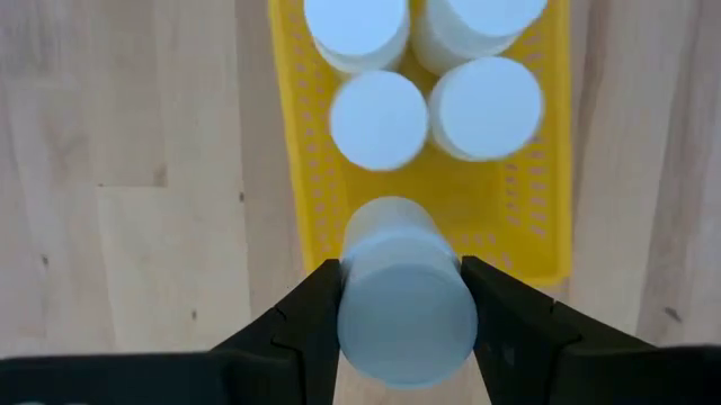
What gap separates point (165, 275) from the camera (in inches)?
8.93

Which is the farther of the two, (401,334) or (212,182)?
(212,182)

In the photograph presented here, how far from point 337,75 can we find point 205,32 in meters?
0.10

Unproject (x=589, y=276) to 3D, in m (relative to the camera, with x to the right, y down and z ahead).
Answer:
(0.132, 0.041, 0.210)

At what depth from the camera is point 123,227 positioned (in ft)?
0.73

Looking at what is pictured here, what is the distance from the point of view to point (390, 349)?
0.299 feet

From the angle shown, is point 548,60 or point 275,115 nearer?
point 548,60

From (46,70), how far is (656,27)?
334 millimetres

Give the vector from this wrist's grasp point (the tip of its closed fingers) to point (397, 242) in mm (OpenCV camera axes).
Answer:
(-1, -9, -12)

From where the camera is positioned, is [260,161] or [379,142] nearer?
[379,142]

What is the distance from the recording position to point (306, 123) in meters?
0.16

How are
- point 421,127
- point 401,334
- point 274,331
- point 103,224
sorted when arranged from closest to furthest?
point 274,331, point 401,334, point 421,127, point 103,224

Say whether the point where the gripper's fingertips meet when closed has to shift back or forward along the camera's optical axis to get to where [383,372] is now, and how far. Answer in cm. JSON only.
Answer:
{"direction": "back", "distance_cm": 1.7}

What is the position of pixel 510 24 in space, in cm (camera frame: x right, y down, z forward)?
(5.0, -6.2, 12.3)

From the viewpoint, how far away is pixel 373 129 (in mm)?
133

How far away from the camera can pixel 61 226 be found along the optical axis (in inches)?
8.87

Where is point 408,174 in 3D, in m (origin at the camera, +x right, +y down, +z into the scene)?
(0.025, -0.018, 0.204)

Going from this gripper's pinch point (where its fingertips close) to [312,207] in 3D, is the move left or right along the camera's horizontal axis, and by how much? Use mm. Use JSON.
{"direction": "left", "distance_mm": 33}

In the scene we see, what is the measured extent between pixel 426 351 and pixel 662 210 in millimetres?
190

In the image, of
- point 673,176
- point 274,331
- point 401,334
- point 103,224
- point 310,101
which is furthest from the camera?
point 103,224

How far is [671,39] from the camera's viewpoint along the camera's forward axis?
7.32 inches

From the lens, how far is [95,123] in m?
0.21

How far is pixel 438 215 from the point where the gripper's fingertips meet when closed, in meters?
0.10

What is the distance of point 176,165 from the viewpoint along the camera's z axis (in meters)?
0.21

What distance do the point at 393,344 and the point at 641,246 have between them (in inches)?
7.47

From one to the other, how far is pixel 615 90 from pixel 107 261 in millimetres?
313

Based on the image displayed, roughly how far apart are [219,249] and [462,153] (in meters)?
0.16
